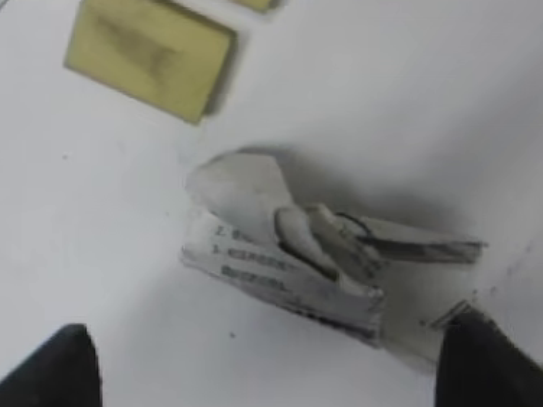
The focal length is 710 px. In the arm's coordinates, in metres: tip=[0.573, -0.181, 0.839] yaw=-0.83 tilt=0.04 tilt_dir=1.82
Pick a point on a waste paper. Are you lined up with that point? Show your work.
Waste paper: pixel (311, 248)
Going straight down, the gripper lands at: (275, 267)
Gap right in the picture ≈ 0.007 m
Gap up in the picture ≈ 0.012 m
Picture right, in the arm's axes = (cos(yaw), sin(yaw)) = (cos(-0.83), sin(-0.83)) = (0.675, -0.738)
Picture up, in the arm's axes = (-sin(yaw), cos(yaw)) = (0.738, 0.675)
Move = gap right × picture right + gap up × picture up = 0.007 × (0.675, -0.738) + 0.012 × (0.738, 0.675) = (0.014, 0.003) m
New position = tip + move = (0.573, -0.181) + (0.014, 0.003) = (0.587, -0.178) m
Length of the move = √(0.014² + 0.003²) = 0.014 m
Lined up (within 0.02 m)? 0.014 < 0.02, so yes
